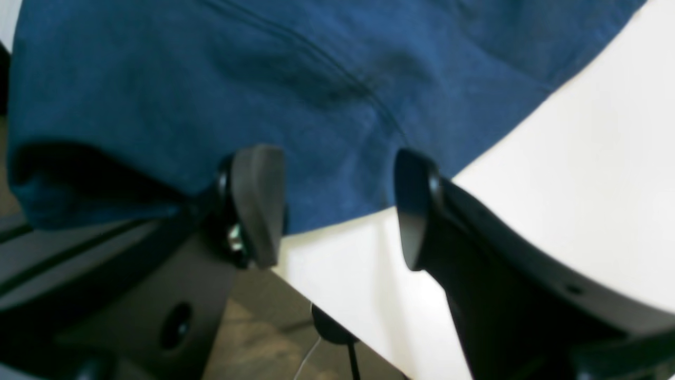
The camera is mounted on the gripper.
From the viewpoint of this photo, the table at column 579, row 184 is 0.159 m away.
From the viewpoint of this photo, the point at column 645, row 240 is 0.168 m away.
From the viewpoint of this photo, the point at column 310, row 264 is 0.160 m away.
